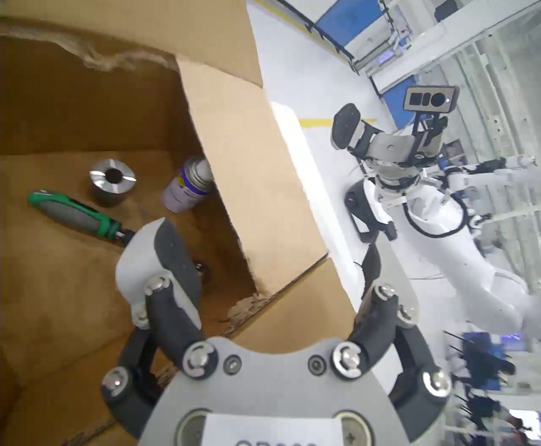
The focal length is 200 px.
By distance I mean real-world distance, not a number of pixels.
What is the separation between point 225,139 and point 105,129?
0.479 feet

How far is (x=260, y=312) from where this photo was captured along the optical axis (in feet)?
0.541

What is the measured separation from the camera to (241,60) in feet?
0.741

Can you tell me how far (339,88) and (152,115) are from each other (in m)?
3.813

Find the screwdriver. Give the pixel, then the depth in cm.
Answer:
(73,215), 18.6 cm

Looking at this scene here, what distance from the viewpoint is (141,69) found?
16.6cm

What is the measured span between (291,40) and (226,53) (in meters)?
3.008

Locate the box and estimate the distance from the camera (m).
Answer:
(237, 140), 0.196 m

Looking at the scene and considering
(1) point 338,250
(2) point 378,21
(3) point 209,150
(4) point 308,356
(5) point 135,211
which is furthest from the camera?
(2) point 378,21

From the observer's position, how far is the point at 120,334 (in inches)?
8.23

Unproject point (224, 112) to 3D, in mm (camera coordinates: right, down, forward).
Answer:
(-50, -108, 193)

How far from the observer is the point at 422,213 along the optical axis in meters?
0.365

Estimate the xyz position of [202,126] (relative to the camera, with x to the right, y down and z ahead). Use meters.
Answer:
(-0.063, -0.083, 0.170)

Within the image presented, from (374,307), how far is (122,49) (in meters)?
0.241

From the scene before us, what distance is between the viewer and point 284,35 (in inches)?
90.12

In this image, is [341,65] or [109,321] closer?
[109,321]

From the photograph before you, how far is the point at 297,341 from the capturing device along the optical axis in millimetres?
178

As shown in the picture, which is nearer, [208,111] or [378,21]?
[208,111]

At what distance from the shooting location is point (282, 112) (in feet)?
1.952
